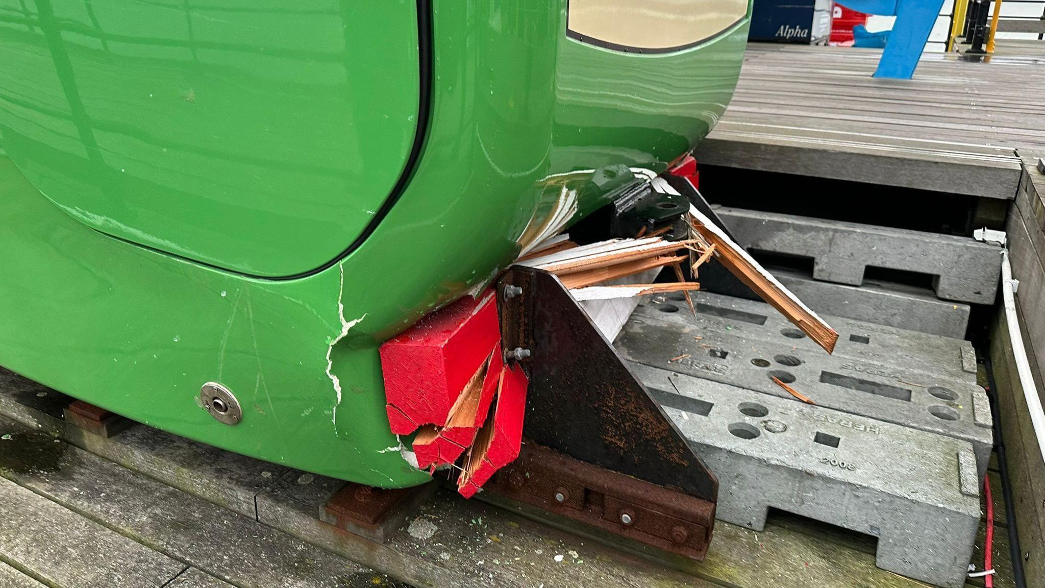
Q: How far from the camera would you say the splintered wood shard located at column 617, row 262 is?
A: 1.98 m
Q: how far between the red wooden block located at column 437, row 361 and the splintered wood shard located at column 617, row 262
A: 0.52 m
